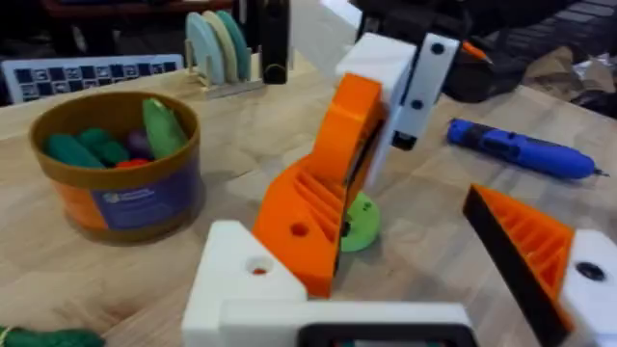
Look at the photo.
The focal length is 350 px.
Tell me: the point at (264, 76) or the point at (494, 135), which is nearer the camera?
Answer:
the point at (264, 76)
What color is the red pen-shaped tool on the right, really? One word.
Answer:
Blue
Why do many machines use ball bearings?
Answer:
Ball bearings reduce friction between moving parts so they turn smoothly and wear less.
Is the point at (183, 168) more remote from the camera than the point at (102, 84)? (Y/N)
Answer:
N
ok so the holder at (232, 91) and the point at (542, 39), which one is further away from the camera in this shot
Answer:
Farther: the point at (542, 39)
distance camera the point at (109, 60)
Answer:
Close to 1390 mm.
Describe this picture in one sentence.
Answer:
Orange and white gripper parts reach over a light wooden table holding a round container of colorful items, a small rack of discs and a blue pen-shaped tool.
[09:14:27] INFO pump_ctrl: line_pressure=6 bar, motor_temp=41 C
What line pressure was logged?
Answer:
6 bar
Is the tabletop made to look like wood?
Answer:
Yes, the tabletop has a light wood look.
